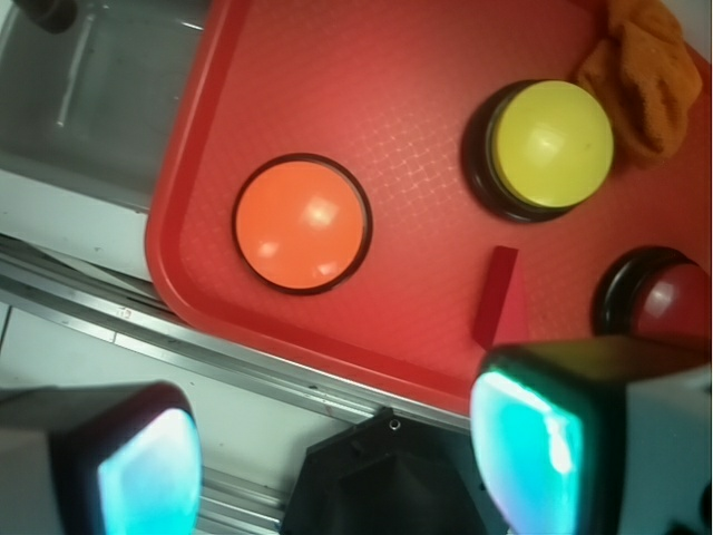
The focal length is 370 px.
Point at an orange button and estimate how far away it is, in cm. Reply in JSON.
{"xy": [303, 217], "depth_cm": 19.8}
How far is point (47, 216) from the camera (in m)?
0.230
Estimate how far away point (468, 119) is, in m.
0.227
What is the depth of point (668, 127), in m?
0.189
